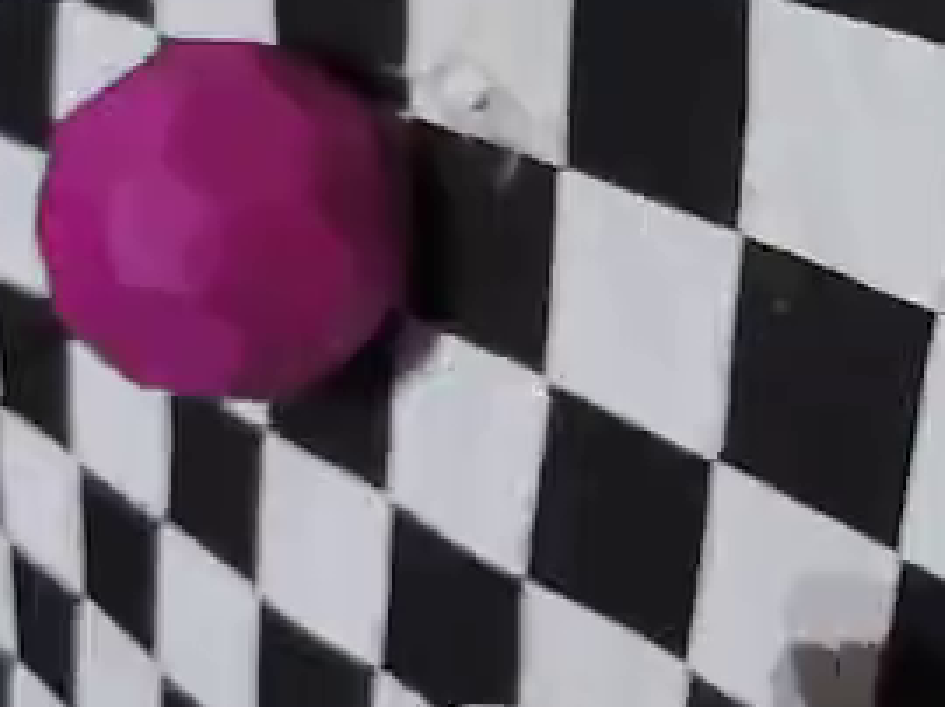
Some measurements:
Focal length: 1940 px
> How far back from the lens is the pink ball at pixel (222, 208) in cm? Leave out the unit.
16.2
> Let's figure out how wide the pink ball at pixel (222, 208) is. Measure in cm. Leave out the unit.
3.2
